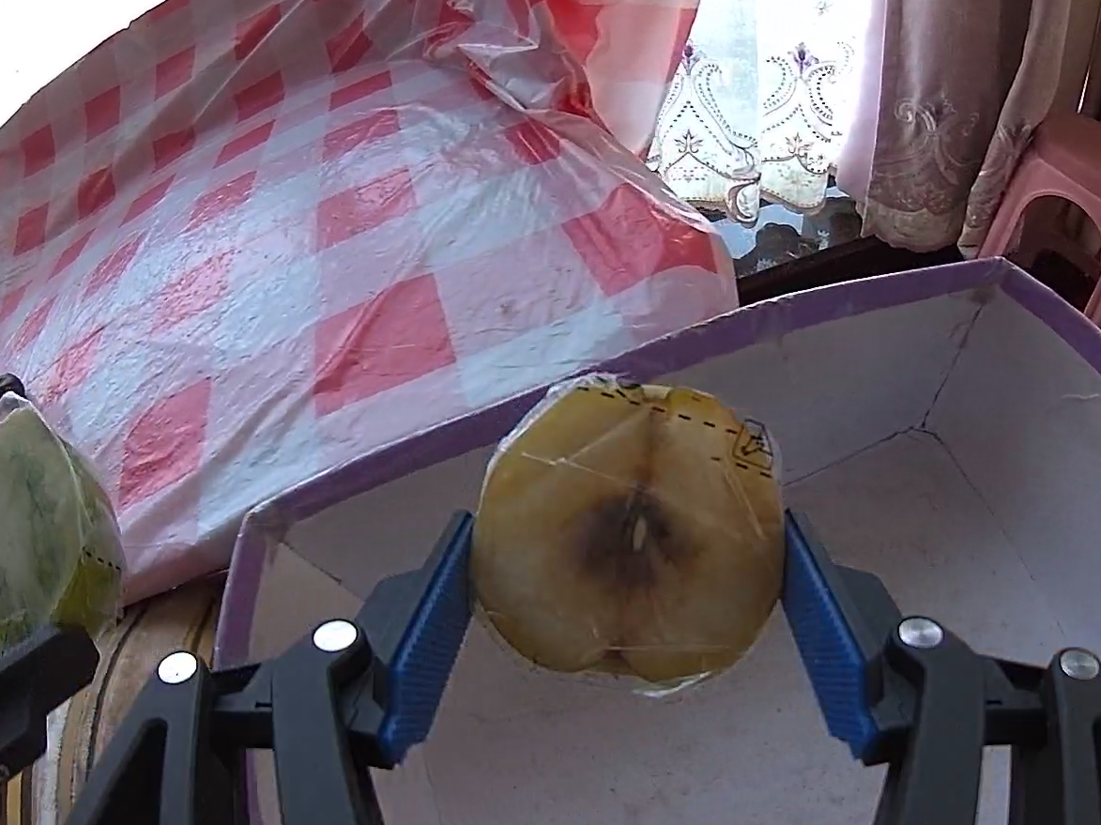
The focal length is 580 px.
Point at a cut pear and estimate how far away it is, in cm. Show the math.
Position in the image: (630, 521)
Endpoints: (479, 511), (782, 548)
Size in the image = √((782 - 479)² + (548 - 511)²) = 305 px
Actual size ≈ 5.8 cm
Distance from the camera = focal length · actual size / size in the image = 580 · 5.8 / 305 = 11.0 cm
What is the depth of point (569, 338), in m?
0.193
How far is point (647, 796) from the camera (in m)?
0.185
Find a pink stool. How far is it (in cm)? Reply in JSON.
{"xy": [1078, 160], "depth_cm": 67.1}
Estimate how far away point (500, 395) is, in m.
0.180
